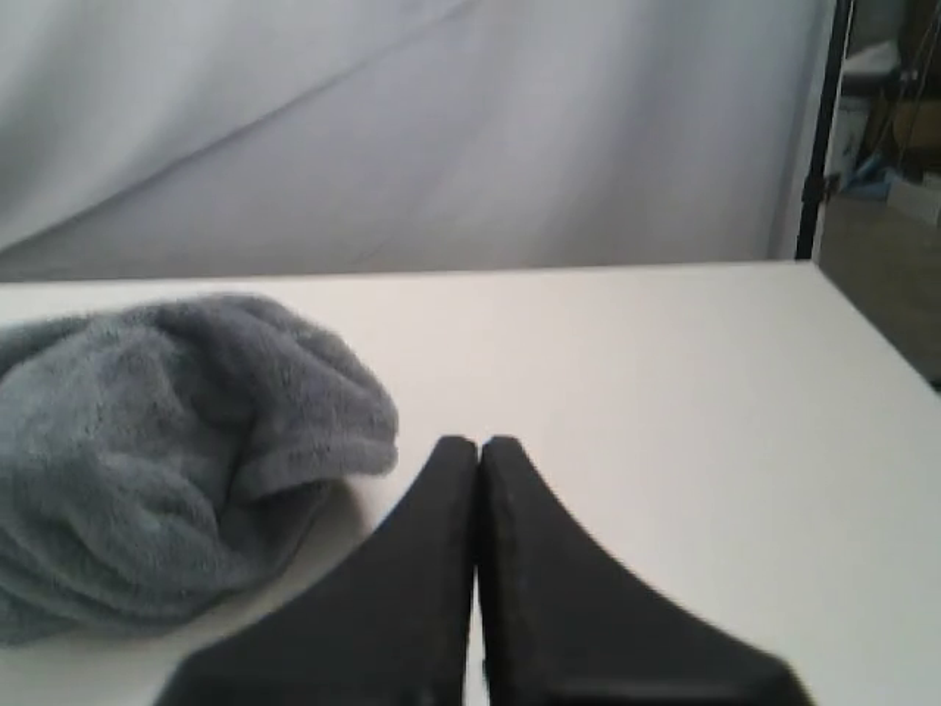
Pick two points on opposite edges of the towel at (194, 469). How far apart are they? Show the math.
True span ~ 14.7 cm
Edges: (183, 302), (204, 609)
Span in the image = sqrt((204 - 183)**2 + (609 - 302)**2) = 308 px
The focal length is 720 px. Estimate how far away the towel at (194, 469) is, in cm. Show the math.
Distance = focal length * true span / span in the image = 720 * 14.7 / 308 = 34.4 cm
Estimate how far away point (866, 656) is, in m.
0.33
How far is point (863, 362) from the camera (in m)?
0.56
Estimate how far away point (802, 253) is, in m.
1.15
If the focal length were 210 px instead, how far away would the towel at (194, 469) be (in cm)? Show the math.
Distance = focal length * true span / span in the image = 210 * 14.7 / 308 = 10.0 cm
